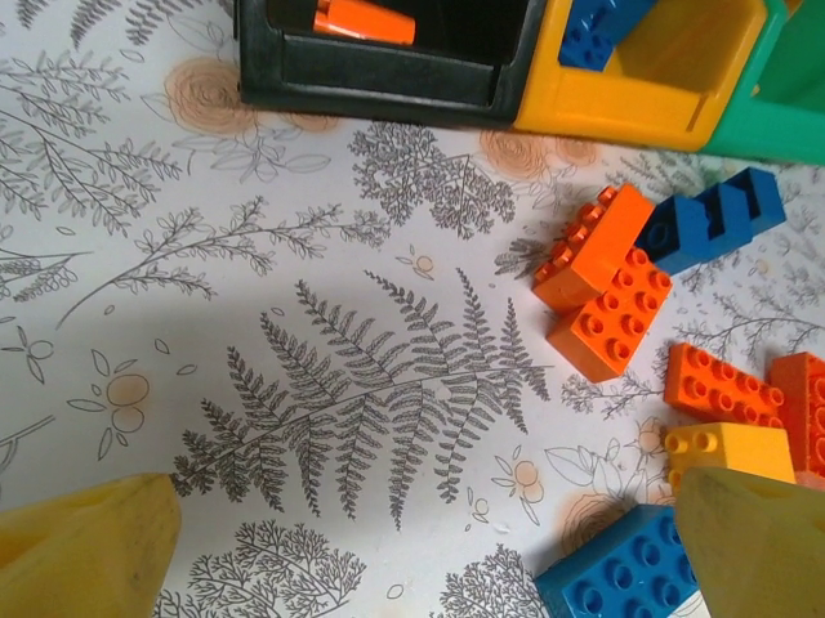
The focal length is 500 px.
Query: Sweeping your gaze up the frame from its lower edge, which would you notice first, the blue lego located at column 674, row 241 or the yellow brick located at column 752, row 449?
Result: The yellow brick.
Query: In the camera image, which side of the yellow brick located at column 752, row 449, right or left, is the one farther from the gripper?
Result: Right.
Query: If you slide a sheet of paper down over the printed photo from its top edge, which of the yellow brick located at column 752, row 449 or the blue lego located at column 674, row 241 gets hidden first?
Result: The blue lego.
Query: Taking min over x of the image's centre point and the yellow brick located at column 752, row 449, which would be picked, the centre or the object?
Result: The centre.
